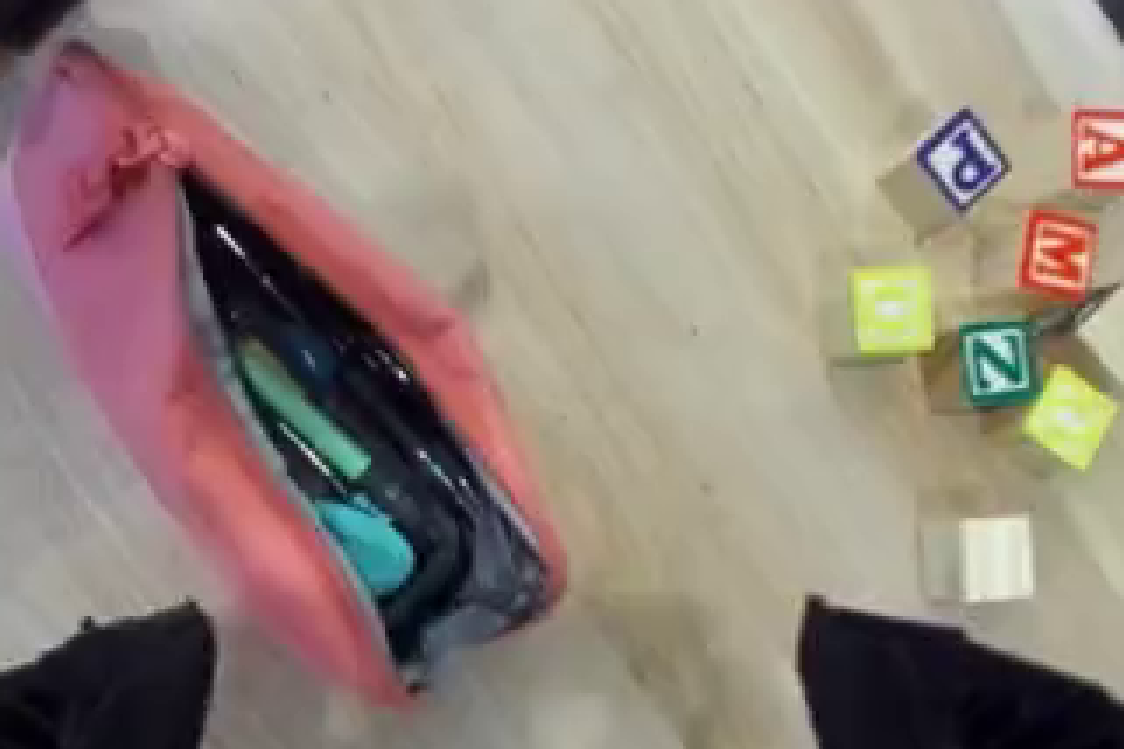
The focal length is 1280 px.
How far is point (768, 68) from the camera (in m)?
0.487
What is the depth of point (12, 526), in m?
0.436
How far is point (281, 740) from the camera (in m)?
0.454
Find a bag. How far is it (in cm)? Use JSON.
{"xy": [278, 365], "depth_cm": 42.2}
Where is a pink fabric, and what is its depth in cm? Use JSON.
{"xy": [113, 134], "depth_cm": 35.2}
